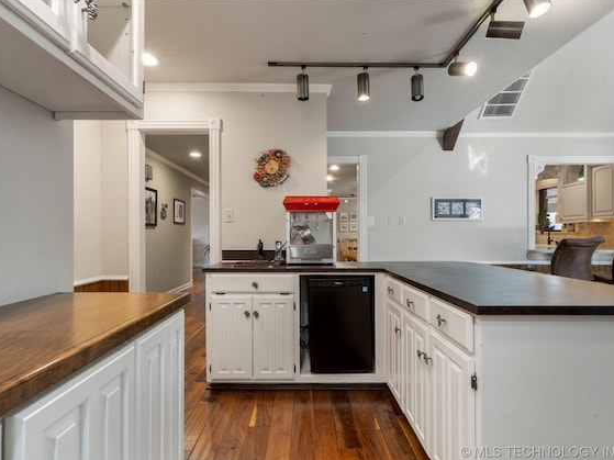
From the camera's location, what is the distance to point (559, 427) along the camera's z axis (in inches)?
39.8

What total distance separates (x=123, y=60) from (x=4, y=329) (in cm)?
94

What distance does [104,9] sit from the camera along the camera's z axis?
1.08m

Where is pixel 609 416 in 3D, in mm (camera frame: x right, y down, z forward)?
(990, 611, 1003)

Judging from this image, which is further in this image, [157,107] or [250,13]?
[157,107]

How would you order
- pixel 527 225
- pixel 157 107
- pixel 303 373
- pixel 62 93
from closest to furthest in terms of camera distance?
pixel 62 93 → pixel 303 373 → pixel 157 107 → pixel 527 225

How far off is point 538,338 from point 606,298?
0.33 m

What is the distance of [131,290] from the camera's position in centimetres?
277

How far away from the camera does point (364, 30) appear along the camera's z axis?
80.2 inches

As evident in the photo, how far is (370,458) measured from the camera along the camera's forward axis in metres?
1.56

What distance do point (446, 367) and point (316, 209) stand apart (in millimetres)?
1418

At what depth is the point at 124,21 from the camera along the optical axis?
1.14 metres

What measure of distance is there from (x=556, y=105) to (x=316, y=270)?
13.1 ft

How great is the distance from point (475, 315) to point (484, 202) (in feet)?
12.0

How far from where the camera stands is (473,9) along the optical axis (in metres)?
1.84

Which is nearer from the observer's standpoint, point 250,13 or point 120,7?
point 120,7

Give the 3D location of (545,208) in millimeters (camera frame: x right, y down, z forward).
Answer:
(5158, -475, 6646)

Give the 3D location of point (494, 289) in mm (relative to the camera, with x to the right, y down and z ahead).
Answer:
(792, 250, 1296)

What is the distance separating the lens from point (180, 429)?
119 cm

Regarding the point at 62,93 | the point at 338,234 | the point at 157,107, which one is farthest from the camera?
the point at 338,234

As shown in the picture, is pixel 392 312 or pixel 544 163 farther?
pixel 544 163

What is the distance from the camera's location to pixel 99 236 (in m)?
2.80

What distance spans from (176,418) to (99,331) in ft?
1.93
